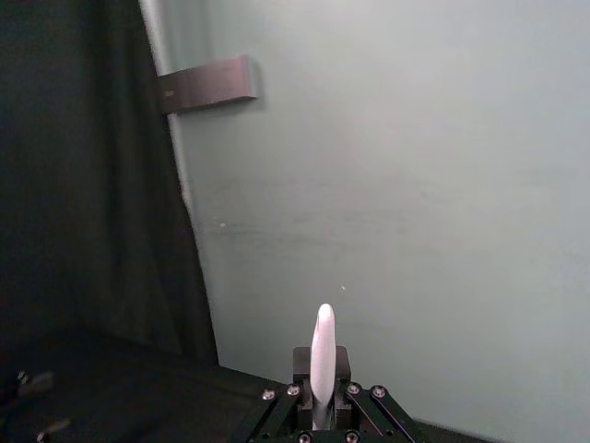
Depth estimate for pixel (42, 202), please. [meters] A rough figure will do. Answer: approximately 0.80 m
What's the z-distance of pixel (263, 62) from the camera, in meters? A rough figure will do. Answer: approximately 0.79 m
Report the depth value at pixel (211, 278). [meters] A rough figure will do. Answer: approximately 1.02 m
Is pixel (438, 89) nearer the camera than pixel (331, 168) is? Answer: yes
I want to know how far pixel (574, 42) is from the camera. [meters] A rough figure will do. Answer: approximately 0.55 m
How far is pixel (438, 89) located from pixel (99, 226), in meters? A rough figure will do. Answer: approximately 0.81 m
